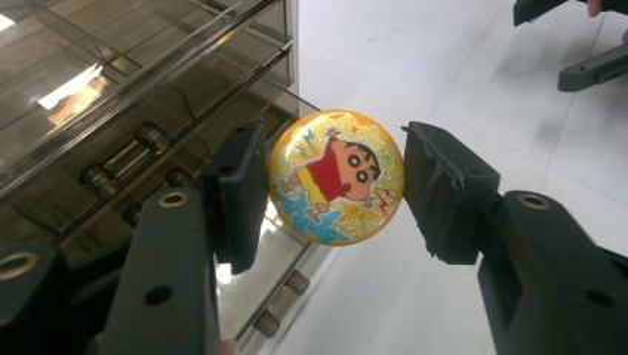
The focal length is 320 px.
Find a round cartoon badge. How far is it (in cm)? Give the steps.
Location: (336, 163)
Edge pixels: (336, 110), (336, 244)
Apparent span = 244 - 110 = 134 px
Real span ~ 4.3 cm
Distance from the camera = focal length * real span / apparent span = 320 * 4.3 / 134 = 10.3 cm
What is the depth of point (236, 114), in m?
0.180
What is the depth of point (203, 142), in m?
0.167
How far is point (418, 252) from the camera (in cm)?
19.6
